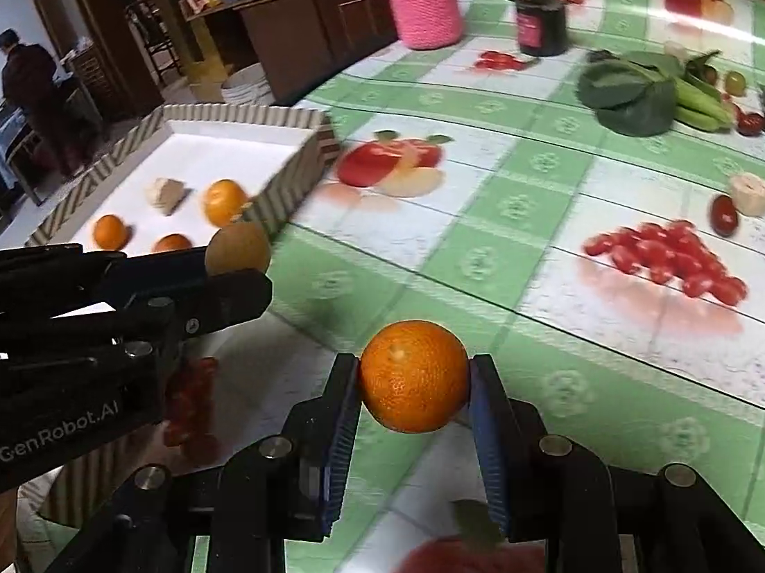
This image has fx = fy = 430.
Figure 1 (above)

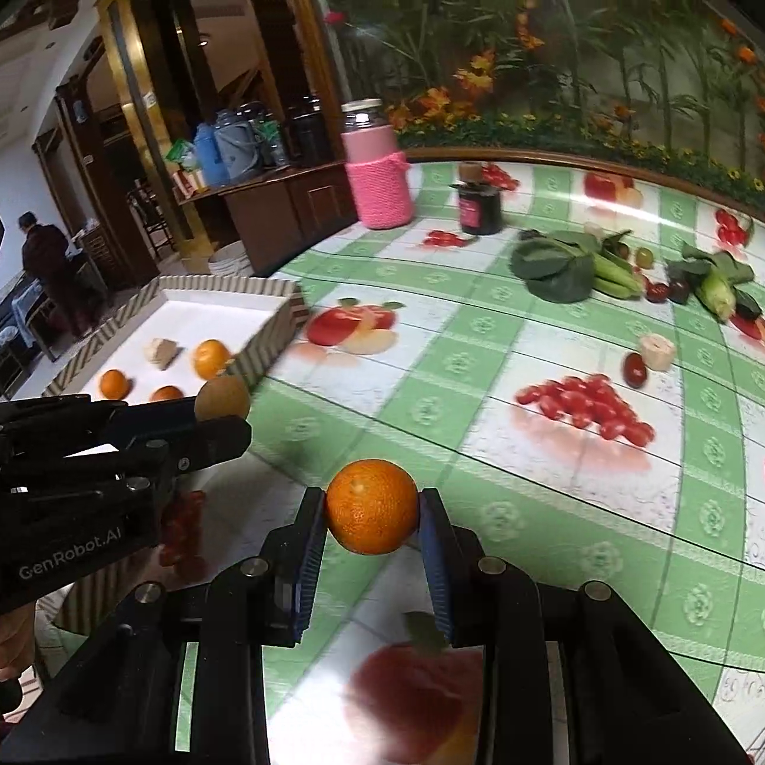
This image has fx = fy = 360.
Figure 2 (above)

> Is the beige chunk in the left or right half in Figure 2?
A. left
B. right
A
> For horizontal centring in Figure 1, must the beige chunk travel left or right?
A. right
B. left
A
